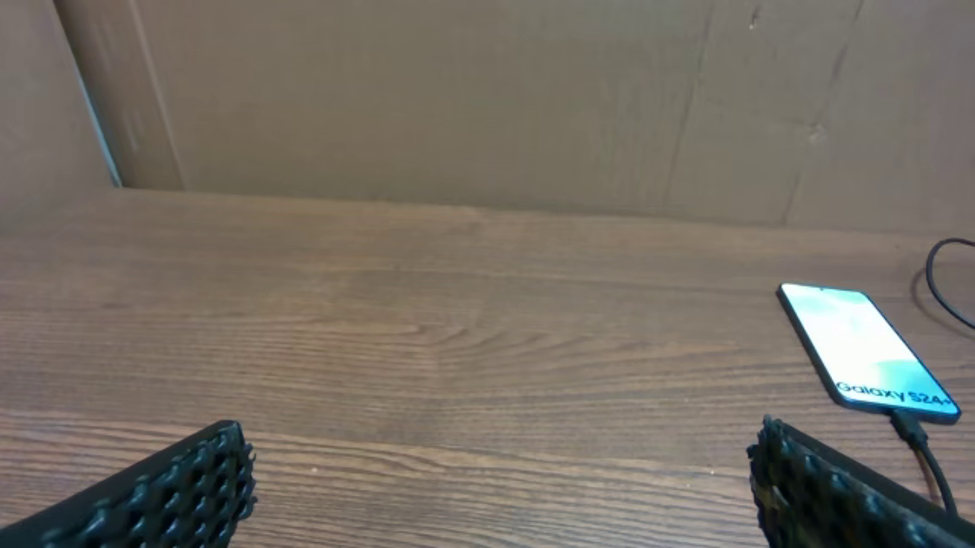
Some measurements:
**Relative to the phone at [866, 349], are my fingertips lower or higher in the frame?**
lower

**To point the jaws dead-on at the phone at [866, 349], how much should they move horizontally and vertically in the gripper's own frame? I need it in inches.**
11.6 inches right, then 5.8 inches down

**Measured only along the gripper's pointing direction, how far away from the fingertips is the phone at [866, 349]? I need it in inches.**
9.8 inches

